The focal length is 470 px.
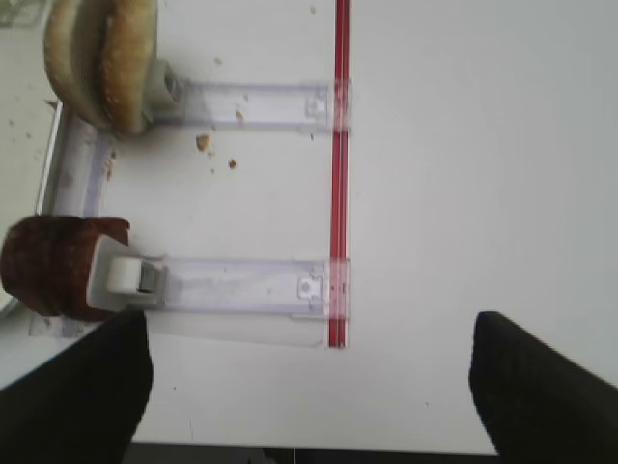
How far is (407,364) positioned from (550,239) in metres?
0.123

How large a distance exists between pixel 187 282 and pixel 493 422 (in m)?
0.224

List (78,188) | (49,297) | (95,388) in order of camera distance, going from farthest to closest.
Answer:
(78,188)
(49,297)
(95,388)

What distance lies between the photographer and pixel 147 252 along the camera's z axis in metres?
0.303

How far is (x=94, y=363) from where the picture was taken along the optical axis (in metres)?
0.091

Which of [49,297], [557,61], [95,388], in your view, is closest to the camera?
[95,388]

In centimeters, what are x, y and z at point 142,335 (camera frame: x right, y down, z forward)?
(-4.0, 2.8, 11.3)

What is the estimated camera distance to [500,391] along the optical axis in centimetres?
10.4

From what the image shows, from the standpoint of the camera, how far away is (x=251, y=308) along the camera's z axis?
0.960 ft

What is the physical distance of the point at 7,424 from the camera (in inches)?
2.73

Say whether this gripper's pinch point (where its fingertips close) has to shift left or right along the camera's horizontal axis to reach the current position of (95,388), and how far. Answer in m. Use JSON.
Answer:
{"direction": "left", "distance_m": 0.042}

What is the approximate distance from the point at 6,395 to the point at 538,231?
0.302m

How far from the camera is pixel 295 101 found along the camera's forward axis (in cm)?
33.4

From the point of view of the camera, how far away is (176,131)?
0.328 meters

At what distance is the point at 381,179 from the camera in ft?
1.040

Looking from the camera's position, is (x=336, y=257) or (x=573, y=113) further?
(x=573, y=113)

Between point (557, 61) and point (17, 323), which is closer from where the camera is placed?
point (17, 323)

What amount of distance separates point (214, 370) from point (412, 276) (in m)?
0.134

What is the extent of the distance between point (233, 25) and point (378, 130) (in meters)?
0.136

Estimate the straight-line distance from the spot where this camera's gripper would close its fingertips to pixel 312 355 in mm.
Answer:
173

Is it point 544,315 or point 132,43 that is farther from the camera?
point 544,315

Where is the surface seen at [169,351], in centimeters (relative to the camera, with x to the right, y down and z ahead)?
(-8.6, 8.1, 28.6)

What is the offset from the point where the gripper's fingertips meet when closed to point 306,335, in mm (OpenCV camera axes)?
(-3, 39, 169)

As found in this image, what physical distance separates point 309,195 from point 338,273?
0.055m

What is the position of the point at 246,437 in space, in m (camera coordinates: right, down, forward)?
(-0.037, 0.127, 0.274)

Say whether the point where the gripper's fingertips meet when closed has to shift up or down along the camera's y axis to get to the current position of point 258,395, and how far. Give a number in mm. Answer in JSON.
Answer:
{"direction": "down", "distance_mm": 72}

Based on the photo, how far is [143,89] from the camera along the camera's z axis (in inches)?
10.69
